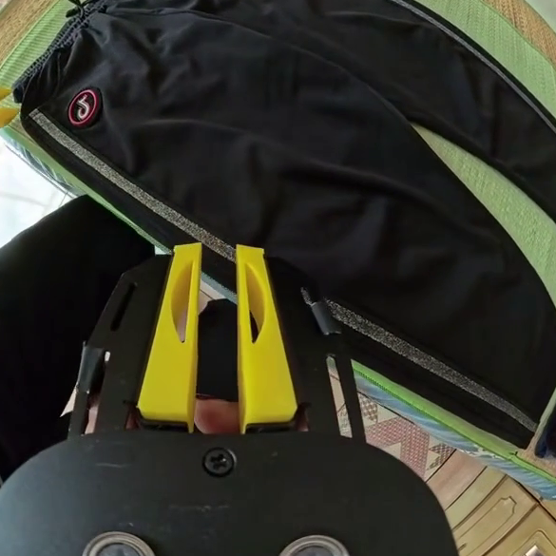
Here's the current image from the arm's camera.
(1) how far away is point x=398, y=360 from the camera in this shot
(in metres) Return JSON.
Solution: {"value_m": 0.208}
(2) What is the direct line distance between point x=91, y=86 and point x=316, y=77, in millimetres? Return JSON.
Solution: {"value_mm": 218}
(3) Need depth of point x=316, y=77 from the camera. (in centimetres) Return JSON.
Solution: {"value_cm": 18.3}
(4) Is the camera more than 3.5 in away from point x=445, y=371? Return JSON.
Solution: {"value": true}
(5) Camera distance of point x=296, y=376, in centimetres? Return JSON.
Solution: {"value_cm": 7.2}
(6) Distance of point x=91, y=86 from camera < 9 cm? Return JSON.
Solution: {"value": false}
